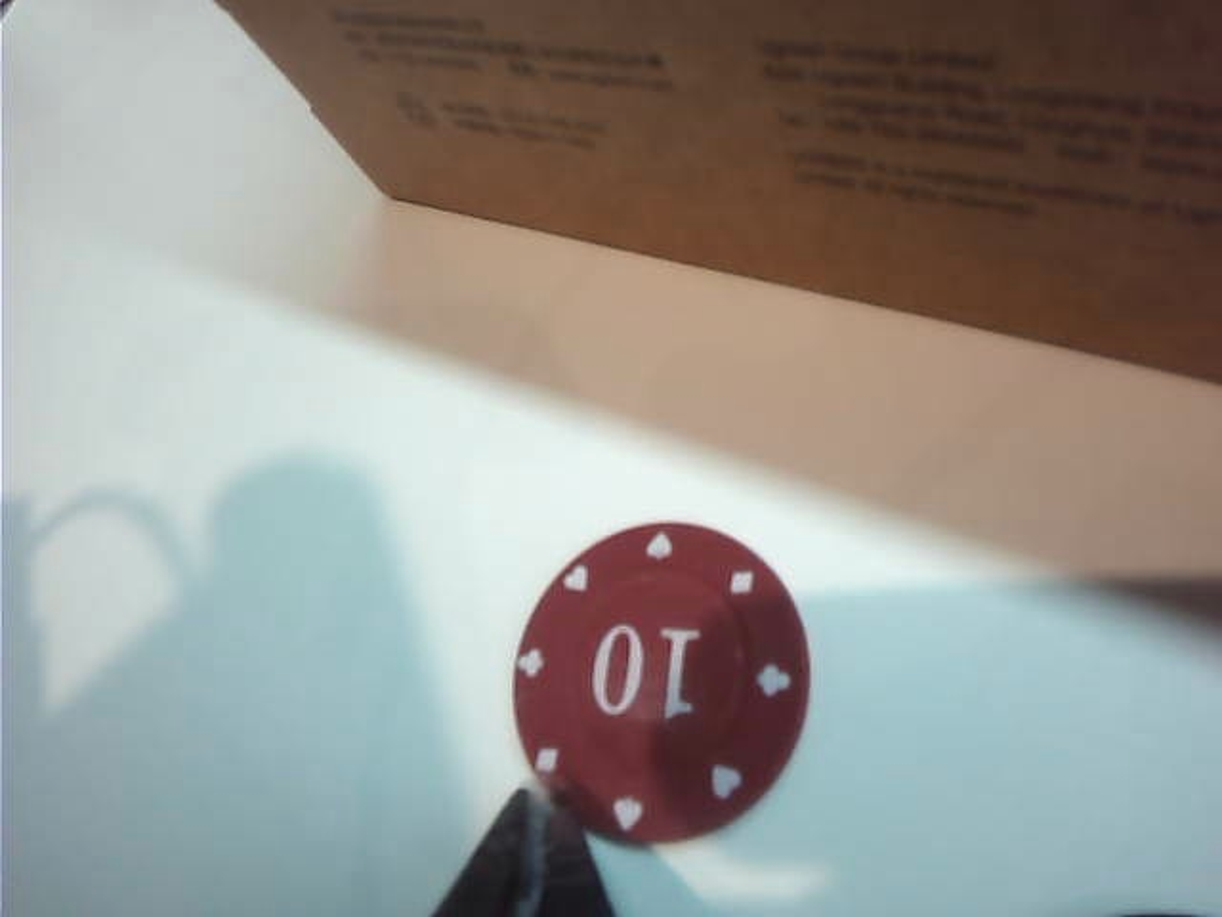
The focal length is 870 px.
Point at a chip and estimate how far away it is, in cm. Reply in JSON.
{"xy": [663, 663], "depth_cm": 10.9}
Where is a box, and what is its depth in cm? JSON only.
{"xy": [986, 163], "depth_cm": 8.5}
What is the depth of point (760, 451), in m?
0.115
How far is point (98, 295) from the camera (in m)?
0.194
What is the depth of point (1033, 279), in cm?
9.6
